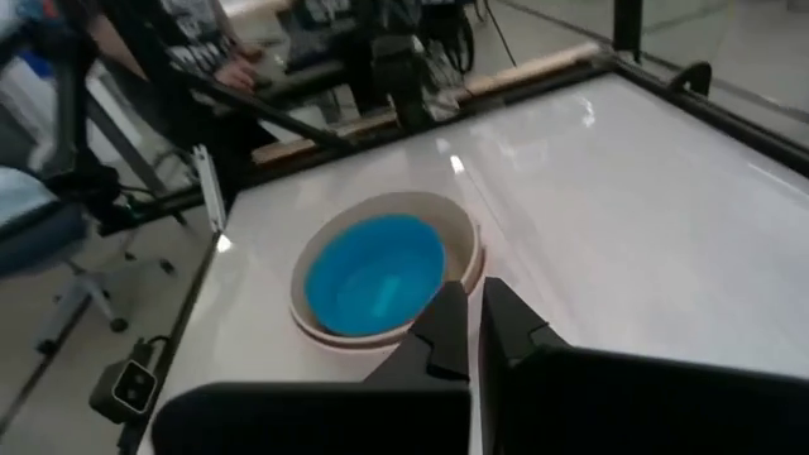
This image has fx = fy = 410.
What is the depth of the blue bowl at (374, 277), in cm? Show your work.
Physical size ≈ 12.6 cm
Edge pixels: (309, 300), (443, 250)
Apparent size = √((443 - 309)² + (300 - 250)²) = 143 px
Depth = focal length × physical size / apparent size = 410 × 12.6 / 143 = 36.1 cm
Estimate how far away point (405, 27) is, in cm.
43.1
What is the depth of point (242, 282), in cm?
57.7
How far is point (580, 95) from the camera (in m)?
0.72
